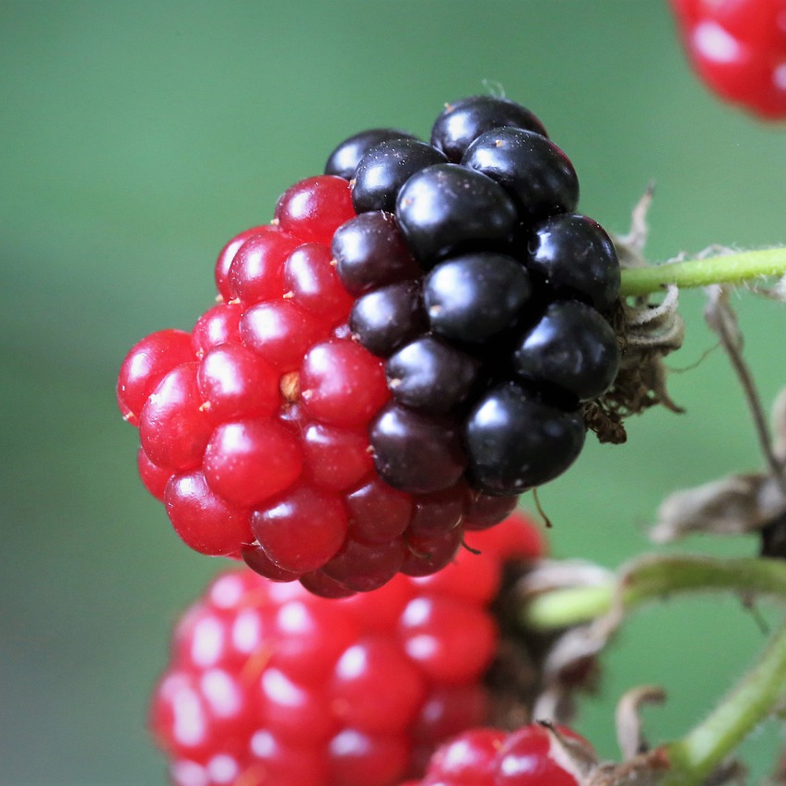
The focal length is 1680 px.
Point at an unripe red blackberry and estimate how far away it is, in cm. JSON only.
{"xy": [383, 356], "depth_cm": 5.7}
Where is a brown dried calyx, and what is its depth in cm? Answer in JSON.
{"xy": [638, 343], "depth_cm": 6.1}
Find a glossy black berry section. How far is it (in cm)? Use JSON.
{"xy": [454, 213], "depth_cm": 5.6}
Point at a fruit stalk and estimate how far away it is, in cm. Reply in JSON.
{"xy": [666, 584], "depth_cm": 7.5}
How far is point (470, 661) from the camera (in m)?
0.081
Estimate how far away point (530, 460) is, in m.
0.056
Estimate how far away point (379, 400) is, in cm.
5.7
